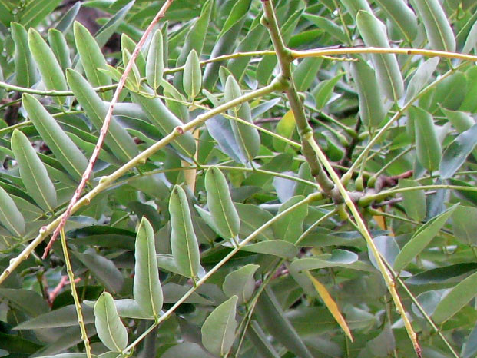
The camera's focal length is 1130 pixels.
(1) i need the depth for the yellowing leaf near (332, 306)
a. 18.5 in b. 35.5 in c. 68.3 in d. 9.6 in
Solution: a. 18.5 in
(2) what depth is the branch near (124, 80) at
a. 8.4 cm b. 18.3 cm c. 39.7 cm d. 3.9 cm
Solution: c. 39.7 cm
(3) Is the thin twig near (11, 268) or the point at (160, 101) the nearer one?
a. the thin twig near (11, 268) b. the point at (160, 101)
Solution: a. the thin twig near (11, 268)
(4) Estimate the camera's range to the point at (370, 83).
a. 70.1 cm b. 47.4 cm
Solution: b. 47.4 cm
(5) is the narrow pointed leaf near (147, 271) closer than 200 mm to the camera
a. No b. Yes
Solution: a. No
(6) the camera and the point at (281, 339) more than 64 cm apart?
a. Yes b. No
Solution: b. No
